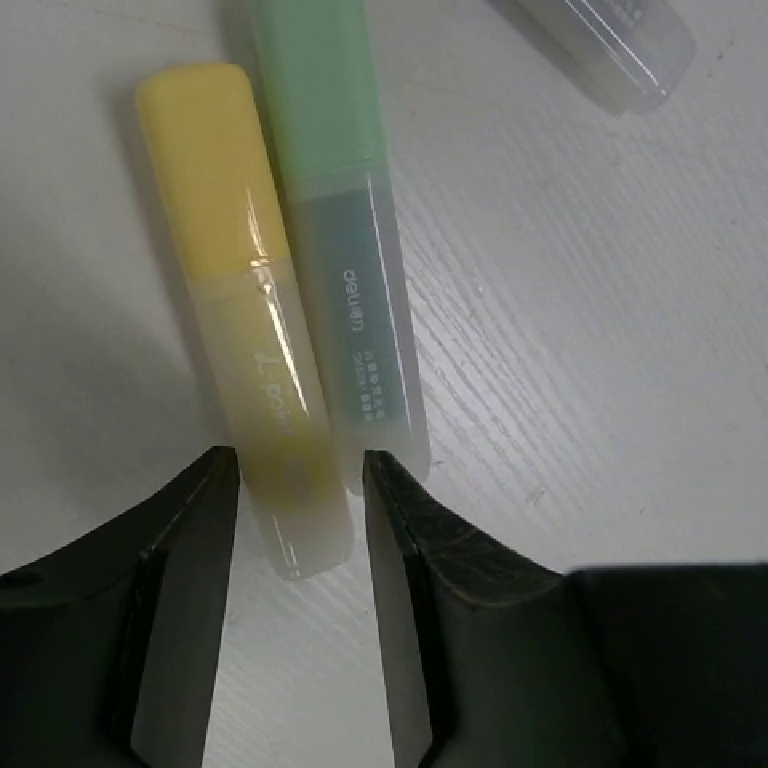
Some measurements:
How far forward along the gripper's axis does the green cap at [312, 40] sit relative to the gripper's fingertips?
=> around 5.5 centimeters
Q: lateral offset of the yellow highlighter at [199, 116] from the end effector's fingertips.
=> left: 1.9 centimeters
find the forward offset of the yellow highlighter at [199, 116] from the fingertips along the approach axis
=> around 3.9 centimeters
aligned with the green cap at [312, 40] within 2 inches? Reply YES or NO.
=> NO
